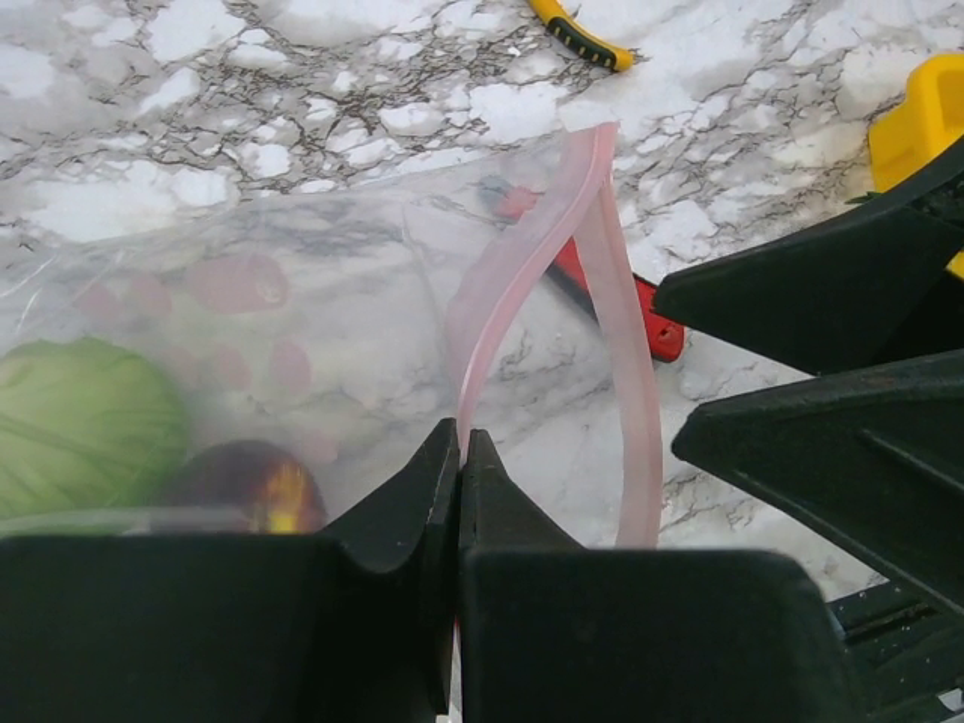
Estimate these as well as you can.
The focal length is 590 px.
Prompt: What length does the dark round food have?
A: 11.6 in B: 5.9 in C: 22.8 in D: 3.0 in
Response: D

Prompt: Teleop here, how wide is the dark round food so I can set the jaws?
A: 0.7 in B: 1.6 in C: 7.3 in D: 3.4 in
Response: B

Prompt: Quick one: depth of the dark round food?
A: 12.9 in B: 3.5 in C: 5.4 in D: 8.3 in
Response: A

Prompt: Estimate how far the dark round food at x=249, y=475 lies from the green cabbage at x=92, y=417 in the physical scene.
A: 3.3 in B: 1.6 in
Response: A

